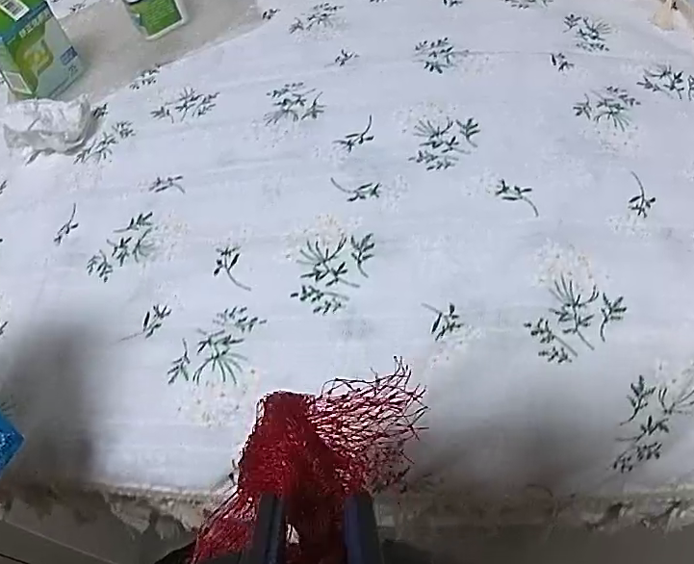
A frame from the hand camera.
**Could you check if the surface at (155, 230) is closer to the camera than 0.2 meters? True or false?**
false

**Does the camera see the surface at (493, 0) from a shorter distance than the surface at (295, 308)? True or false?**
false

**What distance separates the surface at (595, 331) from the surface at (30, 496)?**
The vector from the surface at (595, 331) to the surface at (30, 496) has a length of 0.286 meters.

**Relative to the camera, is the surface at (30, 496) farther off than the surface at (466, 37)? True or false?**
false

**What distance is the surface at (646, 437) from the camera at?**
The distance between the camera and the surface at (646, 437) comes out to 0.205 meters.

